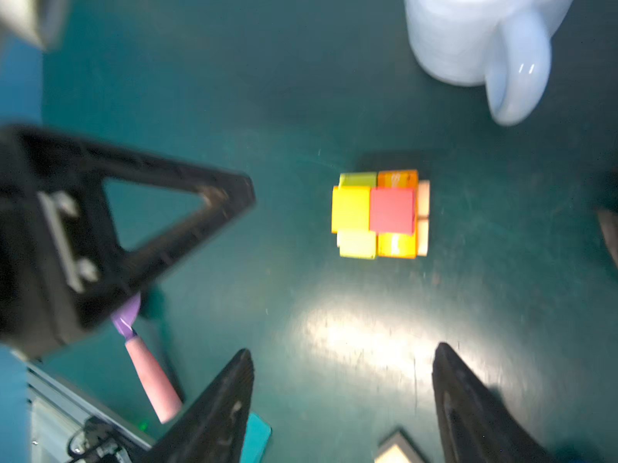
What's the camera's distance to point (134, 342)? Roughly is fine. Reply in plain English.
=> Point (134, 342) has a depth from the camera of 36 centimeters.
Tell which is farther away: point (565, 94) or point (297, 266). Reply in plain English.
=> Of point (565, 94) and point (297, 266), the one sitting further away is point (297, 266).
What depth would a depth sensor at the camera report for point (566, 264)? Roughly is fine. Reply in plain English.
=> The estimated depth of point (566, 264) from the camera is 16 centimeters.
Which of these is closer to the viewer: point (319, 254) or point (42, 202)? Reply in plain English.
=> Of point (319, 254) and point (42, 202), the shallower in depth is point (42, 202).
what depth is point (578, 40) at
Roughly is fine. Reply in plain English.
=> In camera coordinates, point (578, 40) has a depth of 14 centimeters.
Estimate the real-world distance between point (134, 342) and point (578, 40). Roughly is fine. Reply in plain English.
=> The 3D distance between point (134, 342) and point (578, 40) comes to 51 centimeters.
